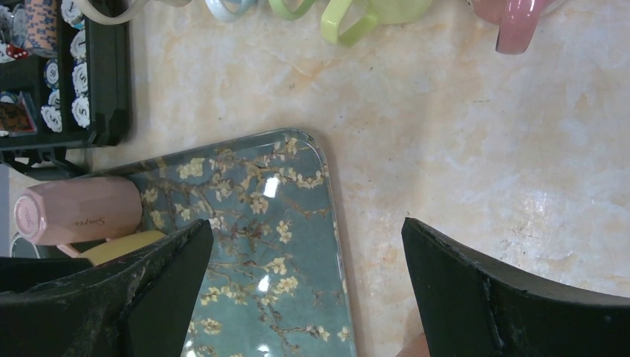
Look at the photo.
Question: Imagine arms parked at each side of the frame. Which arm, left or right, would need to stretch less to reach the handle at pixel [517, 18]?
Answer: right

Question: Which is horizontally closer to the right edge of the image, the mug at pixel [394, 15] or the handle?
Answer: the handle

